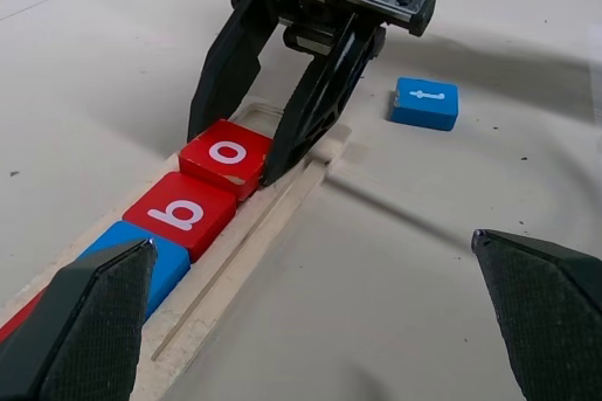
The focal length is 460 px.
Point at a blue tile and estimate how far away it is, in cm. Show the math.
Location: (424, 102)
Endpoints: (394, 98), (457, 109)
Span in pixels = √((457 - 394)² + (109 - 98)²) = 64 px
Actual span ≈ 3.2 cm
Distance = focal length × actual span / span in pixels = 460 × 3.2 / 64 = 23.0 cm
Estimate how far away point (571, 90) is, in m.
0.271
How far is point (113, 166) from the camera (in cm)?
20.1
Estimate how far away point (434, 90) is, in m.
0.240
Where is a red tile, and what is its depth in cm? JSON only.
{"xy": [225, 157], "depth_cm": 18.2}
